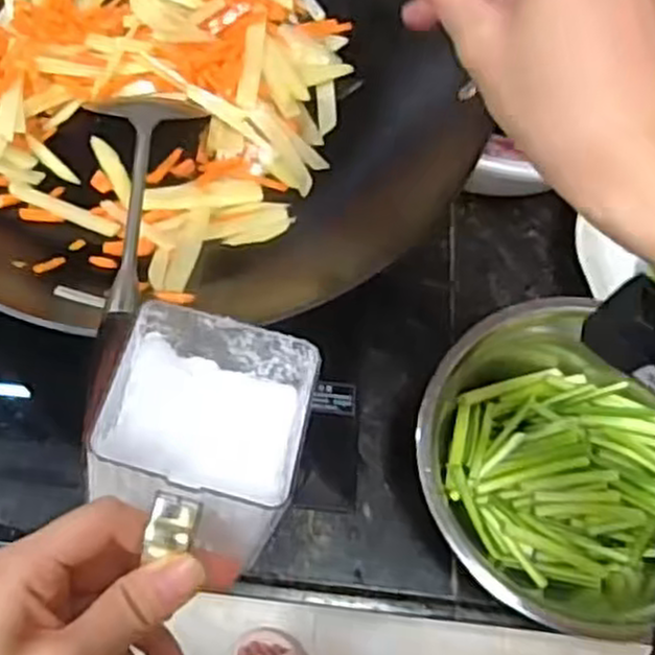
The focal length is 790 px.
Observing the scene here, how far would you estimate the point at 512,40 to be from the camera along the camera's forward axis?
0.28 m

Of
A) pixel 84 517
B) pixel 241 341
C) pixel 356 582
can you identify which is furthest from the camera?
pixel 356 582

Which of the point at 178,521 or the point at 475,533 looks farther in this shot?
the point at 475,533

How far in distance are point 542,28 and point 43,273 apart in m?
0.33

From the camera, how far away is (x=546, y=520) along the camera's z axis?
1.872 ft

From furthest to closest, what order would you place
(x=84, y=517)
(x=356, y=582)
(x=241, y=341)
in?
(x=356, y=582)
(x=241, y=341)
(x=84, y=517)

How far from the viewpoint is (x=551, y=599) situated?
1.833ft

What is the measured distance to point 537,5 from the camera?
0.27 metres

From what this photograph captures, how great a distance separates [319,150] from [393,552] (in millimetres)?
284

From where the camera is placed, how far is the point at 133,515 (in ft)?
0.89

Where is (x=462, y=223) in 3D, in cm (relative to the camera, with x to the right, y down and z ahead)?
(10.3, -8.4, 66.2)

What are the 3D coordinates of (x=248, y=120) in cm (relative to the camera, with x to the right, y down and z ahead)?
(-5.9, -14.8, 56.2)

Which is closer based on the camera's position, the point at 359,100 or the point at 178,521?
the point at 178,521

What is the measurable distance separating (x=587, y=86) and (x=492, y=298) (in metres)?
0.37

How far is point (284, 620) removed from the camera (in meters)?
1.26

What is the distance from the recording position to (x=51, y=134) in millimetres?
551

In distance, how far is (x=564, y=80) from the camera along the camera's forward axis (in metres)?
0.27

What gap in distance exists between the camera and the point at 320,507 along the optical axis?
0.56 meters

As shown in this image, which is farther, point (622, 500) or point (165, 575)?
point (622, 500)

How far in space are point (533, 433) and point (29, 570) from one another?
402 mm

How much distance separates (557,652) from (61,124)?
1094 mm

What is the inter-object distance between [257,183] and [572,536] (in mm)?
321

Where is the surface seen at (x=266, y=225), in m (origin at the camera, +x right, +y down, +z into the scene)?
(-0.044, -0.070, 0.542)
